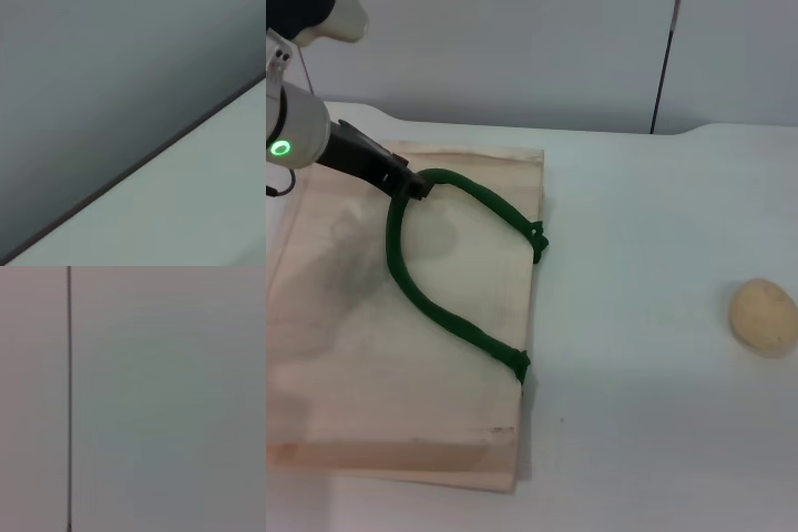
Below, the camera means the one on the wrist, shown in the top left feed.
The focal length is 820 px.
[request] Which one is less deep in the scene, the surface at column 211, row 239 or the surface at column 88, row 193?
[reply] surface at column 211, row 239
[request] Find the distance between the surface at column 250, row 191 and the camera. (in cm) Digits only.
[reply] 34.3
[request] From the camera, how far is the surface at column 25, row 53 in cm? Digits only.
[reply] 29.5
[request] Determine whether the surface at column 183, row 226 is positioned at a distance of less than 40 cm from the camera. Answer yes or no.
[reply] yes
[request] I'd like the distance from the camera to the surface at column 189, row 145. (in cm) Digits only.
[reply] 36.0
